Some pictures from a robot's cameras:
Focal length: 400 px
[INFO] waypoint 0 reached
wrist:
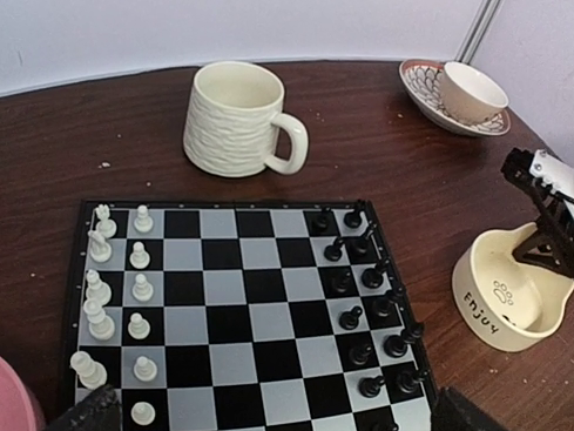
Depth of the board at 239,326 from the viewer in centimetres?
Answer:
It's about 28.4 cm away.
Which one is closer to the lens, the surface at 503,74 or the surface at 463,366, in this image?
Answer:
I'd say the surface at 463,366.
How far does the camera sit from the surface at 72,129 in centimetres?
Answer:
The depth is 40.1 cm.
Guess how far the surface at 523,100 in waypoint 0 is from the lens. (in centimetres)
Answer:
Approximately 72.6 cm.
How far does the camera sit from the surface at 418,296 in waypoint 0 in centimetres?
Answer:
The surface at 418,296 in waypoint 0 sits about 35.7 cm away.
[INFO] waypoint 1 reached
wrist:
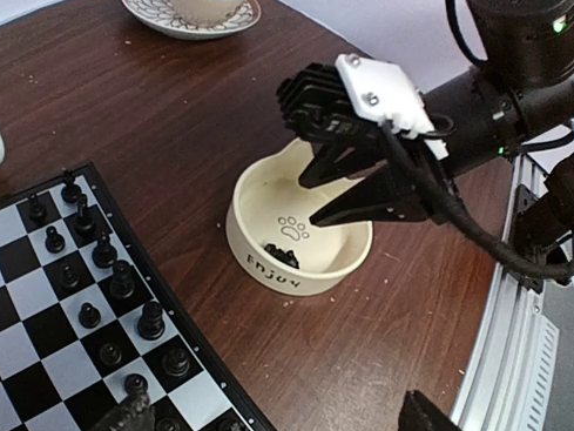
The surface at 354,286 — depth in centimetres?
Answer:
Roughly 35.6 cm.
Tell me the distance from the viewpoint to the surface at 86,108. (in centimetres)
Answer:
Around 36.7 cm.
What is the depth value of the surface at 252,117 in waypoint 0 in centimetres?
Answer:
35.0 cm.
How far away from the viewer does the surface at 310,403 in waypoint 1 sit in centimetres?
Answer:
The depth is 28.1 cm.
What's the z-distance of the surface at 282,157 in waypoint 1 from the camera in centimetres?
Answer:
I'd estimate 36.5 cm.
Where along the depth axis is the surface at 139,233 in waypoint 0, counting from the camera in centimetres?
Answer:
Somewhere near 31.6 cm.
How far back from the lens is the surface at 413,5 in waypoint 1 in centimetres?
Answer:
Its depth is about 59.1 cm.
